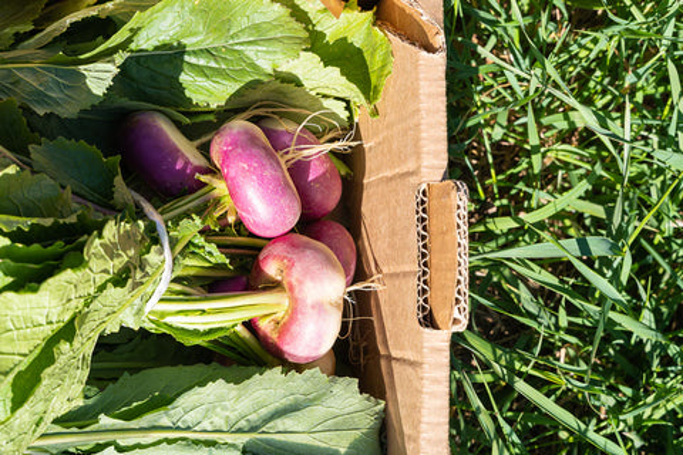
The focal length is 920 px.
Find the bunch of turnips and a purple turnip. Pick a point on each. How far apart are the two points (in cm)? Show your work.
Bunch of turnips: pixel (268, 213), depth ≈ 52.9 cm
Purple turnip: pixel (305, 297), depth ≈ 54.1 cm
Gap in the image plane ≈ 5.4 cm
Depth gap = 54.1 - 52.9 = 1.2 cm
Distance = √(gap in the image plane² + depth gap²) = √(5.4² + 1.2²) = 5.5 cm
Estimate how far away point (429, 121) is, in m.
0.519
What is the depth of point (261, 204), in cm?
52.6
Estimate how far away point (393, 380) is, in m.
0.555
